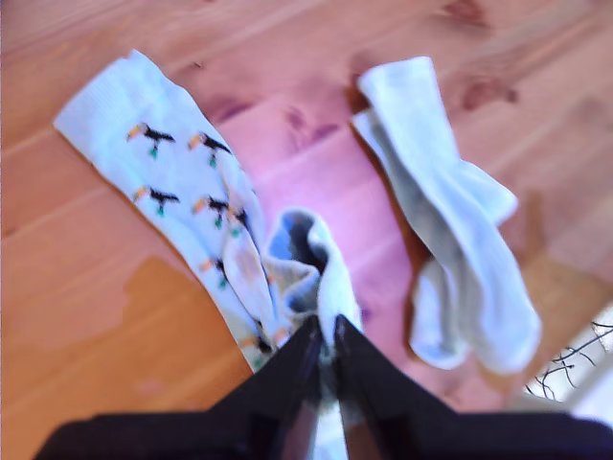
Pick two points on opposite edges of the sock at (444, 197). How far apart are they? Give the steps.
Real size ≈ 24.3 cm
Endpoints: (409, 59), (487, 367)
Apparent size = √((487 - 409)² + (367 - 59)²) = 318 px
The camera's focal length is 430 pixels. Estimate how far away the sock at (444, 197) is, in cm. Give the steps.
Distance = focal length · real size / apparent size = 430 · 24.3 / 318 = 32.9 cm
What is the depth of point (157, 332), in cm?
29.9
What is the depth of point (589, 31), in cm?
44.1
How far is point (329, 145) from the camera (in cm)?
34.8
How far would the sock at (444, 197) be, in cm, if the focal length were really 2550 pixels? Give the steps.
Distance = focal length · real size / apparent size = 2550 · 24.3 / 318 = 194.9 cm
